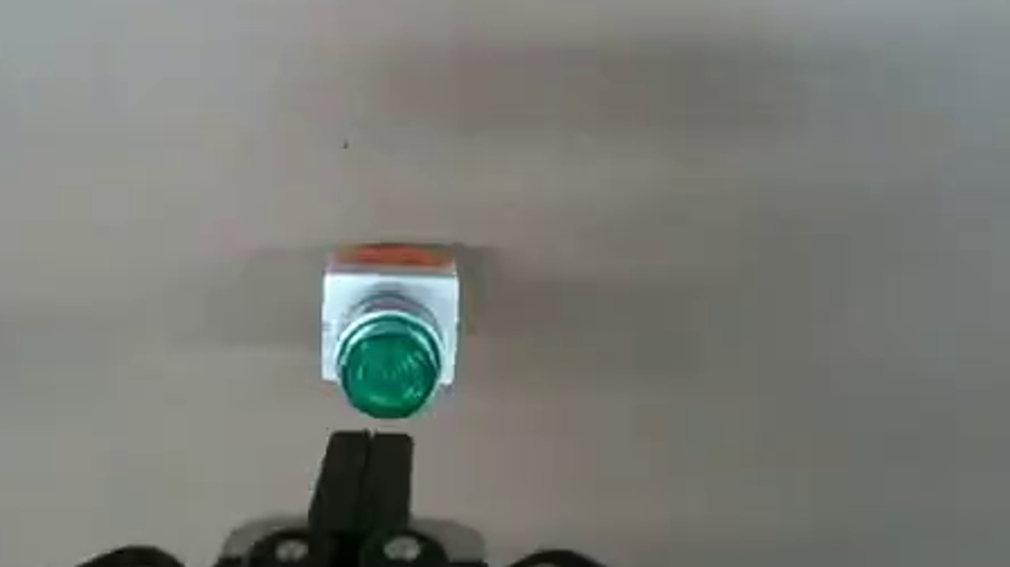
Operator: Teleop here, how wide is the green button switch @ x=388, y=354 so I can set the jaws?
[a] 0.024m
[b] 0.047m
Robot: a
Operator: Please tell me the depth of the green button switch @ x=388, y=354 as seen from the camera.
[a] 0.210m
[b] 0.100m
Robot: a
